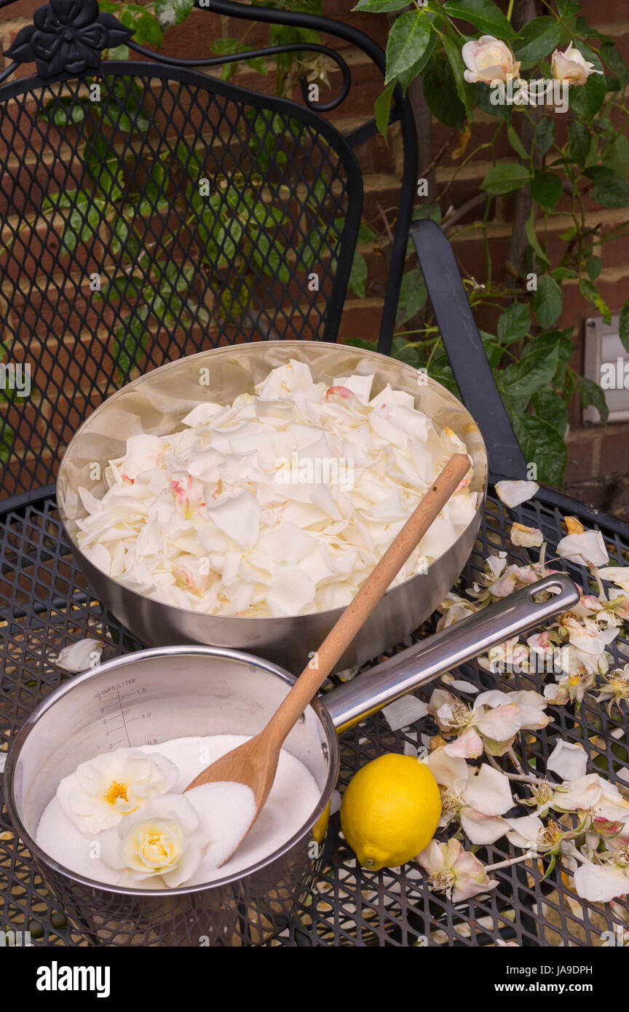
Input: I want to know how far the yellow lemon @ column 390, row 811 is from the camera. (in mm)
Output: Around 818 mm
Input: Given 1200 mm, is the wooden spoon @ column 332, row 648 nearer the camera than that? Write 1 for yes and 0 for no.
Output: 1
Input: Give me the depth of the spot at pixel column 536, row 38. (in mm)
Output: Around 1196 mm
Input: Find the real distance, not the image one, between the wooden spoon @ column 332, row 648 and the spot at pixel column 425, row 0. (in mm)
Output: Around 557 mm
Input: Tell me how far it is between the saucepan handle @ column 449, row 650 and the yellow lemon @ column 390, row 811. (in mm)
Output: Around 105 mm
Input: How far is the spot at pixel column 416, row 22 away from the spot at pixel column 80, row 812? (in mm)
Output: Around 643 mm
